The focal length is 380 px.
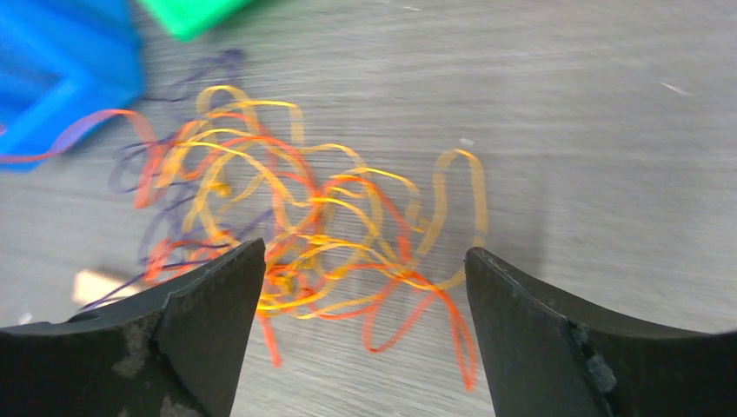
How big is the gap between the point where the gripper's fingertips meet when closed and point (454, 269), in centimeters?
7.5

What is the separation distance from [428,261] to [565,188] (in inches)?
3.13

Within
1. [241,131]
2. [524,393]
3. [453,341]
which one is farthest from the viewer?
[241,131]

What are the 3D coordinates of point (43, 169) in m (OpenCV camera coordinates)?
(-0.328, -0.040, 0.373)

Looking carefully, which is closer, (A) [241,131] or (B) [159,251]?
(A) [241,131]

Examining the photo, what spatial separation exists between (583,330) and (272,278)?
0.692 ft

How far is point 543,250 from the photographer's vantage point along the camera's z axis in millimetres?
188

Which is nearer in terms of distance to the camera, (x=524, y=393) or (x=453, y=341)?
(x=524, y=393)

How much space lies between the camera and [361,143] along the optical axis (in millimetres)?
233

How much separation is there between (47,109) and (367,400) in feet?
1.02

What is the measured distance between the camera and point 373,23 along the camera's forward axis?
0.24 m

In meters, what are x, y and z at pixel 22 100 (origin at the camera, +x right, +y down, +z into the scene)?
(-0.325, -0.102, 0.347)

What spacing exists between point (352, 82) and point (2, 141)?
0.951ft

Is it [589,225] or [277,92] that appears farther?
[277,92]

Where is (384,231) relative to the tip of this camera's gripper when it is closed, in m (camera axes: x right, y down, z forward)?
(0.011, -0.004, 0.073)

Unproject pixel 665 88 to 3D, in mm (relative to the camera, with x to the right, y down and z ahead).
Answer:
(137, -56, 172)

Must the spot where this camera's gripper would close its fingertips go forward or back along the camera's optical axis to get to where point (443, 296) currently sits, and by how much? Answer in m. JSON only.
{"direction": "forward", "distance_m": 0.056}

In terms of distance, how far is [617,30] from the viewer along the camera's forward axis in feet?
0.60

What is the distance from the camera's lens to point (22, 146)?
0.30 meters

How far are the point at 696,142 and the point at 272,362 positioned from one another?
26.1 cm

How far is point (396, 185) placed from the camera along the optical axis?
222 millimetres

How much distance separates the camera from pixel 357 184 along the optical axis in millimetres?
232

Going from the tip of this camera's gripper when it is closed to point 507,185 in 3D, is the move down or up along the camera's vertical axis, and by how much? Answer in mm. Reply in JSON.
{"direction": "up", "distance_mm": 30}

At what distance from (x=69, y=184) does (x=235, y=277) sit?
0.34 m

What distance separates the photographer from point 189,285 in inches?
3.85

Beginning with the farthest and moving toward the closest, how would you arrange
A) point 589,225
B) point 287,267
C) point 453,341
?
point 287,267, point 453,341, point 589,225

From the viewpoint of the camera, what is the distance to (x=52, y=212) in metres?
0.36
